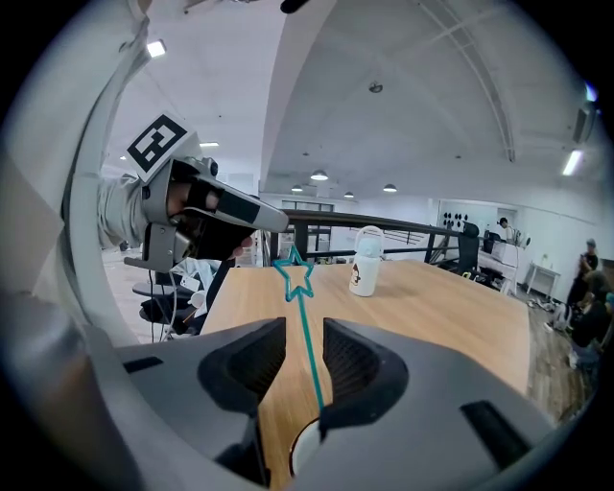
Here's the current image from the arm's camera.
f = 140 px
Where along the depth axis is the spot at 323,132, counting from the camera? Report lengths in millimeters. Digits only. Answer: 3227
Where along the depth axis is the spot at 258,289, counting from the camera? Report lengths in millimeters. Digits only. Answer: 455
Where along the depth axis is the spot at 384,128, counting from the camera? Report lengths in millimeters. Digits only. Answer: 2692
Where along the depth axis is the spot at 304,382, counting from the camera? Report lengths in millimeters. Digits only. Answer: 174
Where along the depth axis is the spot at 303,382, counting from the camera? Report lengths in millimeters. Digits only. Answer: 174
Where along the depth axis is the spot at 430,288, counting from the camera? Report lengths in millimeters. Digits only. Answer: 474
